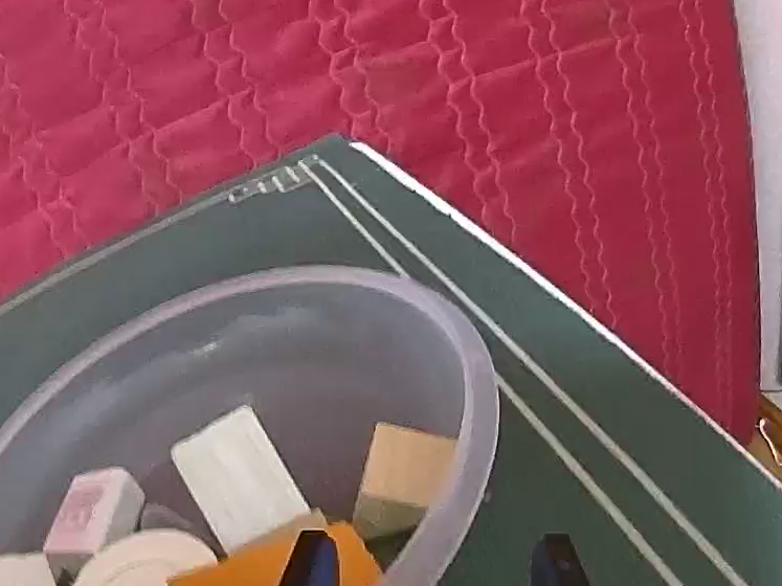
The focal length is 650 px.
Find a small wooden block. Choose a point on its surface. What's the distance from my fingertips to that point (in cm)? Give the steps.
Where the fingertips would meet: at (434, 558), depth: about 12.9 cm
Small wooden block: at (407, 464), depth: about 19.5 cm
Forward = object depth - fingertip depth = 19.5 - 12.9 = 6.6 cm
Right of the fingertips: about -0.8 cm
Down from the fingertips: about -1.1 cm
Distance = sqrt(forward^2 + right^2 + down^2) = sqrt(6.6^2 + (-0.8)^2 + (-1.1)^2) = 6.7 cm
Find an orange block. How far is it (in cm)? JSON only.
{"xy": [245, 577], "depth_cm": 13.9}
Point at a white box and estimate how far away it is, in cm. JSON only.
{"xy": [99, 511], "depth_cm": 21.1}
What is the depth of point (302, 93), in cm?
53.8
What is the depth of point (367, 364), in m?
0.263
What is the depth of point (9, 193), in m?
0.482
